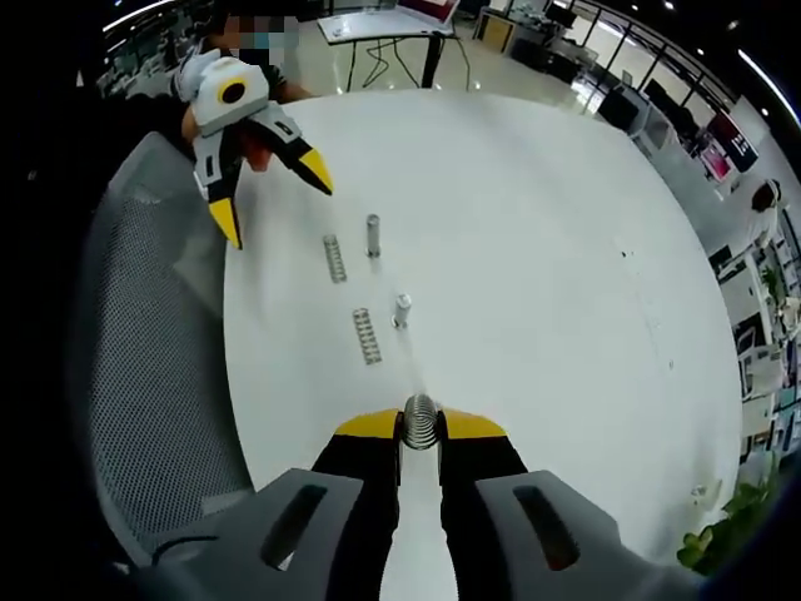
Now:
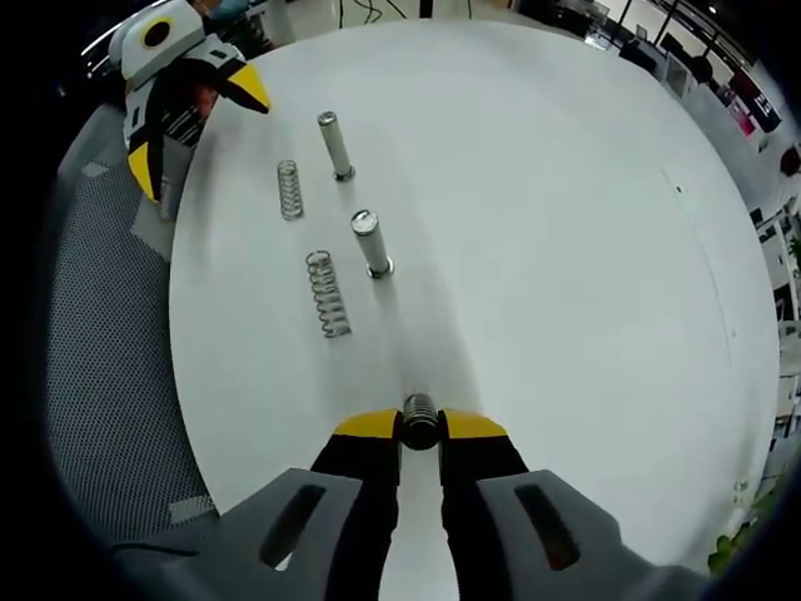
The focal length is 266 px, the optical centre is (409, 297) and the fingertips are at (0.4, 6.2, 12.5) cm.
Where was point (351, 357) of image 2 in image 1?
[380, 381]
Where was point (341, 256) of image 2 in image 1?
[374, 311]
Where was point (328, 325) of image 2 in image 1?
[369, 355]
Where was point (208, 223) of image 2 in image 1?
[260, 271]
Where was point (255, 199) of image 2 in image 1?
[304, 259]
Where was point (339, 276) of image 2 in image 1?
[374, 324]
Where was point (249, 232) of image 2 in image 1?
[302, 285]
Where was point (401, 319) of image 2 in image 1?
[413, 355]
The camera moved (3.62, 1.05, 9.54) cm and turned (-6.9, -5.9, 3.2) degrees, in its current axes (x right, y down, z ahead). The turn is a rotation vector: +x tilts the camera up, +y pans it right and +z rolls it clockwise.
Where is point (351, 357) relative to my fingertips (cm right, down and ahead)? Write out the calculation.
Match in image 1: (380, 381)
Lens distortion: small
Corrected for the turn = (380, 381) rotated by (6.9, 5.9, -3.2) degrees = (412, 347)
Parallax in x = 412 - 351 = 61 px
Pixels from centre = 412 - 409 = 3 px
Depth = (focal length · move right - pixels from centre · move ahead) / parallax = (266 · 3.62 - 3 · 9.54) / 61 = (962.92 - 28.62) / 61 = 934.3 / 61 = 15.3 cm
Right of the camera ≈ -3.5 cm
Down from the camera ≈ 3.6 cm
Offset = (right, down, depth) - fingertips = (-3.5, 3.6, 15.3) - (0.4, 6.2, 12.5) = (-3.9, -2.6, 2.8) cm
Would closing now pinch that exact spot? no
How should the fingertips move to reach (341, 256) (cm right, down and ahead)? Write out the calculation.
Match in image 1: (374, 311)
Lens distortion: small
Corrected for the turn = (374, 311) rotated by (6.9, 5.9, -3.2) degrees = (402, 280)
Parallax in x = 402 - 341 = 61 px
Pixels from centre = 402 - 409 = -7 px
Depth = (focal length · move right - pixels from centre · move ahead) / parallax = (266 · 3.62 - (-7) · 9.54) / 61 = (962.92 - (-66.78)) / 61 = 1029.7 / 61 = 16.9 cm
Right of the camera ≈ -4.5 cm
Down from the camera ≈ -2.7 cm
Offset = (right, down, depth) - fingertips = (-4.5, -2.7, 16.9) - (0.4, 6.2, 12.5) = (-4.9, -8.9, 4.4) cm
Would closing now pinch that exact spot? no
